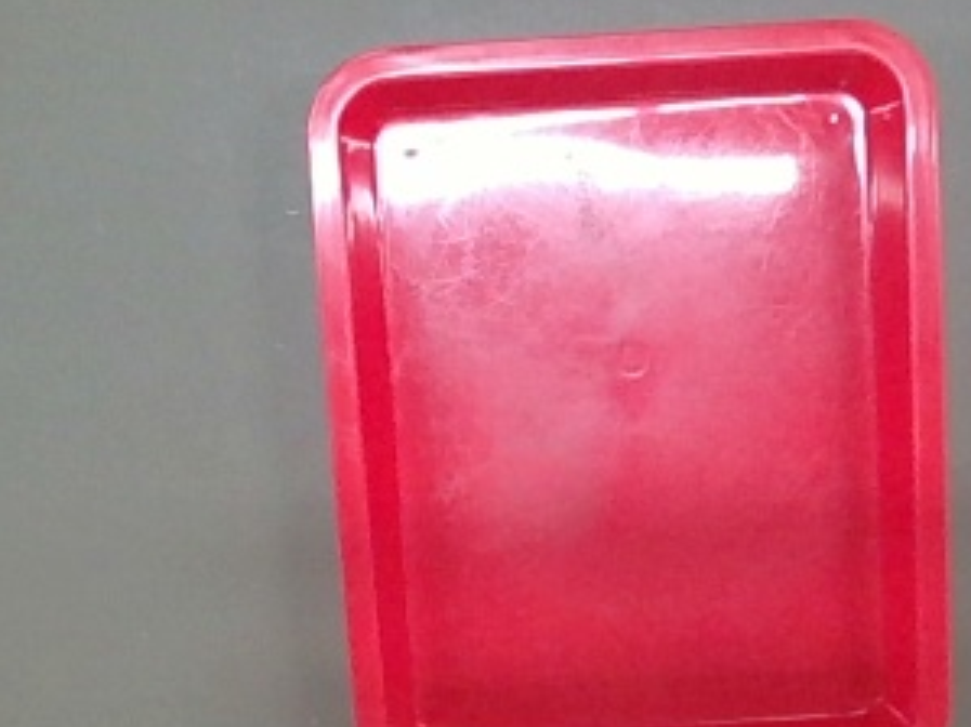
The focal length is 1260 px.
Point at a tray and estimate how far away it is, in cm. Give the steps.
Position in the image: (634, 267)
Edge pixels: (331, 436), (940, 398)
Size in the image = √((940 − 331)² + (436 − 398)²) = 610 px
Real size ≈ 26.2 cm
Depth = focal length × real size / size in the image = 1260 × 26.2 / 610 = 54.1 cm
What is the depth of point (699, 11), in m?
0.544
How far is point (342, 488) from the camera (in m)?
0.543
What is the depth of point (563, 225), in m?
0.555
